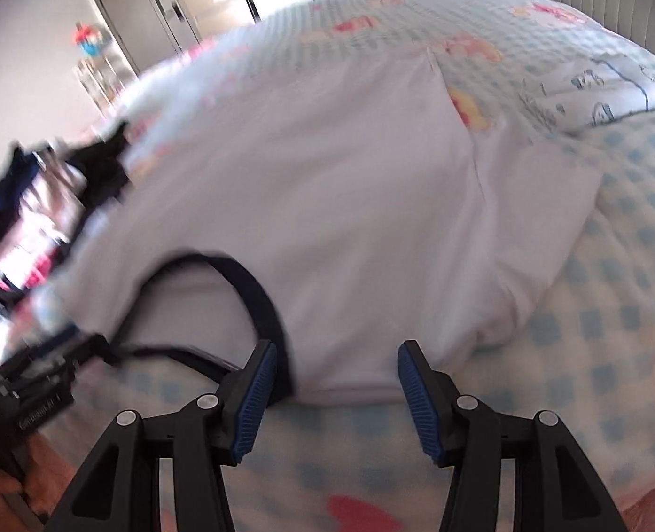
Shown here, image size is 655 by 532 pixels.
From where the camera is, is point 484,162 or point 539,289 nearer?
point 539,289

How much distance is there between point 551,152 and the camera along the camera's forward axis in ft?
0.565

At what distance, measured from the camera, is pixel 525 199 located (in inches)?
5.86

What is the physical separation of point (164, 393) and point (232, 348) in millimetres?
58

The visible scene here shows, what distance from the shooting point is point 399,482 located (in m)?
0.095

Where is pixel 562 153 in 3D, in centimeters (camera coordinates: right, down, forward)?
(19.4, -9.6, 16.8)

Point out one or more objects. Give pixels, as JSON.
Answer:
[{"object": "folded white printed garment", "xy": [590, 93]}]

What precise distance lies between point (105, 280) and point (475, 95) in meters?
0.437

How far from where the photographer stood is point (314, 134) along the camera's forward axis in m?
0.260

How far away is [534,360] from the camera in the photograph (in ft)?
0.340

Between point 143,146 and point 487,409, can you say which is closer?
point 487,409

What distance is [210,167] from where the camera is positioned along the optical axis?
281mm

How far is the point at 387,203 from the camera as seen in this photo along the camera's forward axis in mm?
172

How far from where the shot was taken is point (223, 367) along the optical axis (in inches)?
5.68

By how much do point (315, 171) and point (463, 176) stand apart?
4.42 inches

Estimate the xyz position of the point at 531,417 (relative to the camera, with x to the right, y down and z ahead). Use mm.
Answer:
(90, 66, 91)

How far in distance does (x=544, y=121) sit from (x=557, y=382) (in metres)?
0.252

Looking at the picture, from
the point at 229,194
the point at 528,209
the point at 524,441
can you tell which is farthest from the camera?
the point at 229,194
